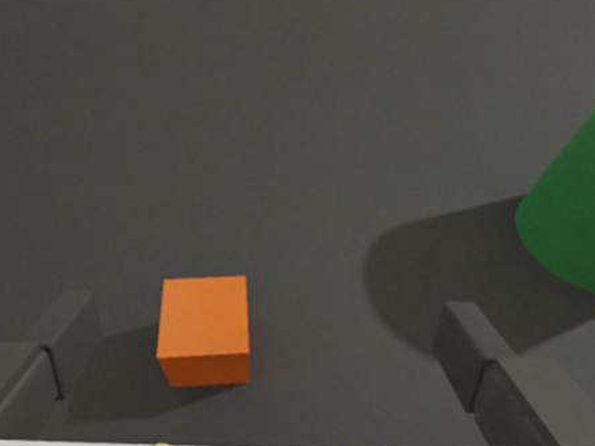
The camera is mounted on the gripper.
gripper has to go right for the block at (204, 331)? No.
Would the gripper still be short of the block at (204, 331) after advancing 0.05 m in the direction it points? No.
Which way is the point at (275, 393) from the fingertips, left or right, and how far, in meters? 0.003 to the right
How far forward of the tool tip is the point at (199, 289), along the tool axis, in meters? 0.040
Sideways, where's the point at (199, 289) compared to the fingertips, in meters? 0.029 to the left
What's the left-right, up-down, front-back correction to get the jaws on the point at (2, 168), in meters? 0.173 to the left, 0.011 up and 0.148 forward
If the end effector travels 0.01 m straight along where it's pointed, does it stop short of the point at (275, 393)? Yes.
